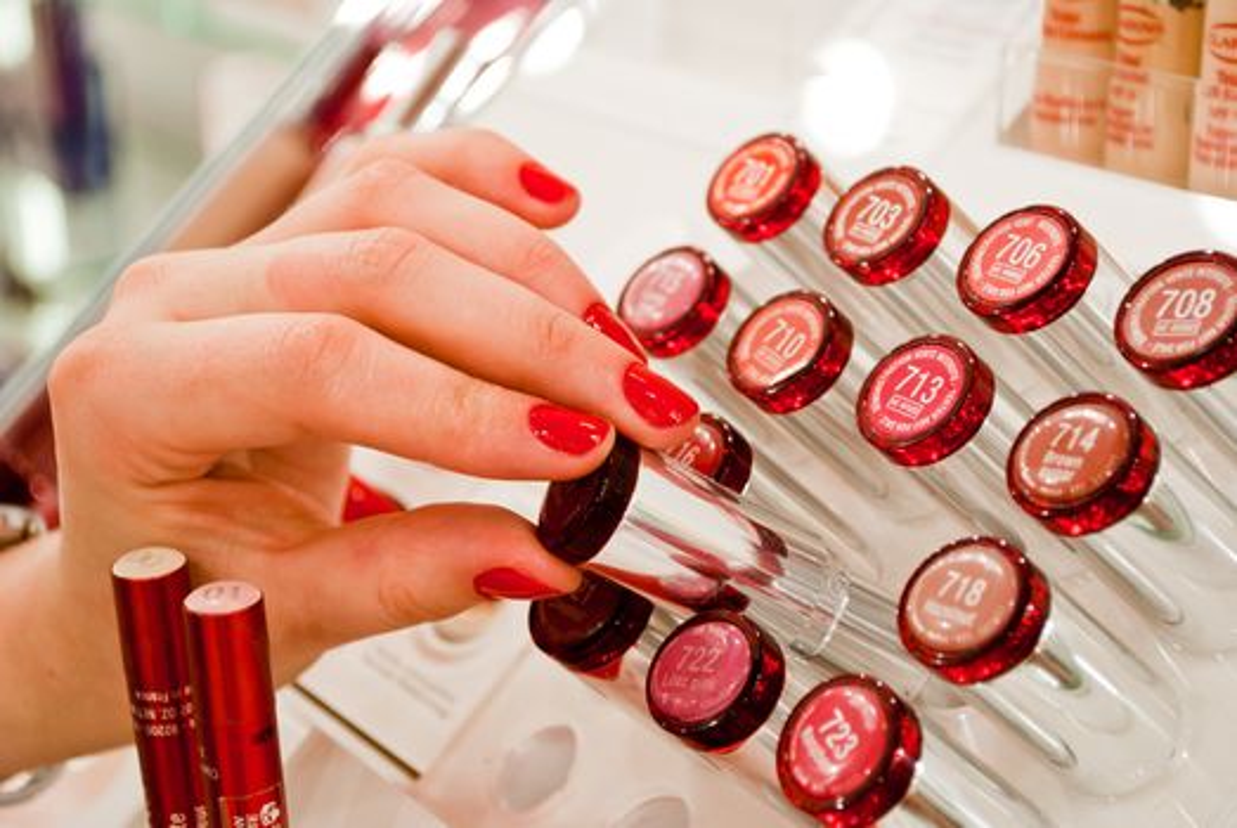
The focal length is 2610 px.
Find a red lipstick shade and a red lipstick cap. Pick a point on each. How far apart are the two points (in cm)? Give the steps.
Red lipstick shade: pixel (715, 680), depth ~ 35.8 cm
Red lipstick cap: pixel (973, 609), depth ~ 33.7 cm
Gap in the image plane ~ 3.4 cm
Depth gap = 35.8 - 33.7 = 2.1 cm
Total distance = sqrt(gap in the image plane**2 + depth gap**2) = sqrt(3.4**2 + 2.1**2) = 4.0 cm
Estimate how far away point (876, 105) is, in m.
0.458
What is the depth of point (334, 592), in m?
0.389
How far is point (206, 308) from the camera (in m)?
0.390
